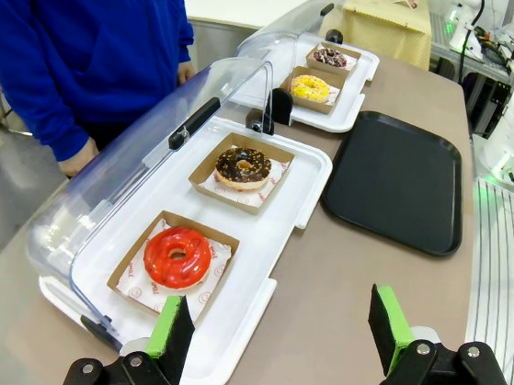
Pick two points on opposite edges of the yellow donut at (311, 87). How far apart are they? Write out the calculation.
Physical size ≈ 9.0 cm
Edge pixels: (291, 82), (328, 93)
Size in the image = √((328 - 291)² + (93 - 82)²) = 39 px
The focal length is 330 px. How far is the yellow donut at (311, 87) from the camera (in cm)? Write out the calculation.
Depth = focal length · physical size / size in the image = 330 · 9.0 / 39 = 76.2 cm
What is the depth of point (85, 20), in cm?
49.6
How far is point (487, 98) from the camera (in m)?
1.41
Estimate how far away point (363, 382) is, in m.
0.36
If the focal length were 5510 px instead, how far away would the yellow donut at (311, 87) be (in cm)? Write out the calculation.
Depth = focal length · physical size / size in the image = 5510 · 9.0 / 39 = 1271.5 cm
